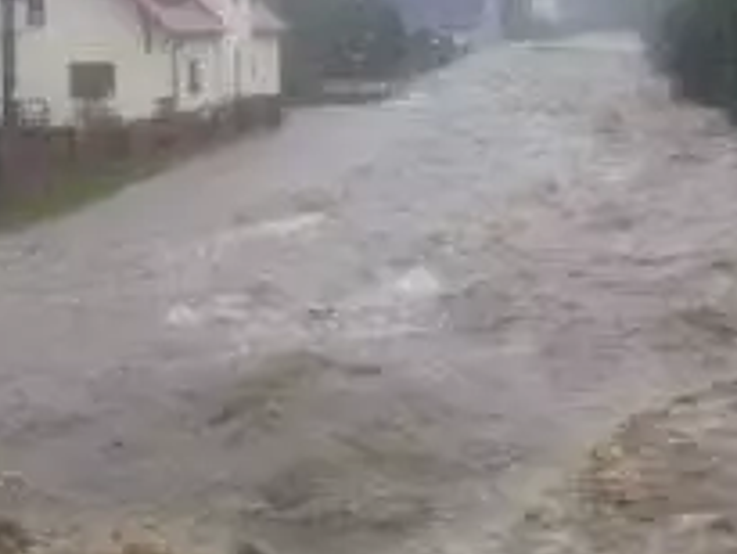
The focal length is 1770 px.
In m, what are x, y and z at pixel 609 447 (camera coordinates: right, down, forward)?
(1.75, 1.24, 12.77)

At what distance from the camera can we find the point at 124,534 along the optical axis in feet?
35.0

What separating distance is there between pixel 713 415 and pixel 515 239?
891 centimetres

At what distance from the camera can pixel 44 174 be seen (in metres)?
23.2

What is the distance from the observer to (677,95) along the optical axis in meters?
44.7

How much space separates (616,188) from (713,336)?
11.2m

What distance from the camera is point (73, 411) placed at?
13.7 meters

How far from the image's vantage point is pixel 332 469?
12229 millimetres

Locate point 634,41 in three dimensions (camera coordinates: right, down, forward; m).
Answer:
(10.35, -9.16, 68.37)

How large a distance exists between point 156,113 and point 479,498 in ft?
53.1

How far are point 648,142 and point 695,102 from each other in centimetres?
865

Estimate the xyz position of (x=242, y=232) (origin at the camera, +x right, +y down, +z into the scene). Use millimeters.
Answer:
(-1559, -560, 22028)

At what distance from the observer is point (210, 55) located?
2902 cm

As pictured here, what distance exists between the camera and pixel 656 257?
2120 centimetres

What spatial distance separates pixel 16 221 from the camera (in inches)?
856

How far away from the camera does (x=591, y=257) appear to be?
21.2 meters

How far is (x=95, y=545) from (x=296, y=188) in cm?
1586
